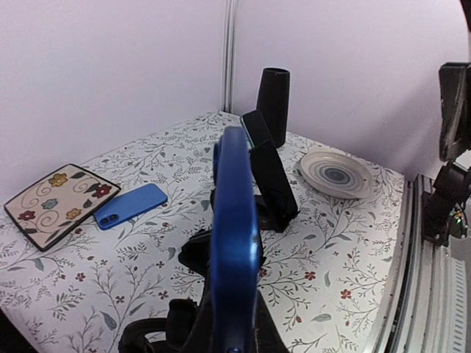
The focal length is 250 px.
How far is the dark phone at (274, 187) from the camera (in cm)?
43.5
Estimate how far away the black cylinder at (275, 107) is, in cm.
66.1
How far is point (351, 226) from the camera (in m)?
0.438
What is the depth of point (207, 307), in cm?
7.6
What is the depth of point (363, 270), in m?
0.350
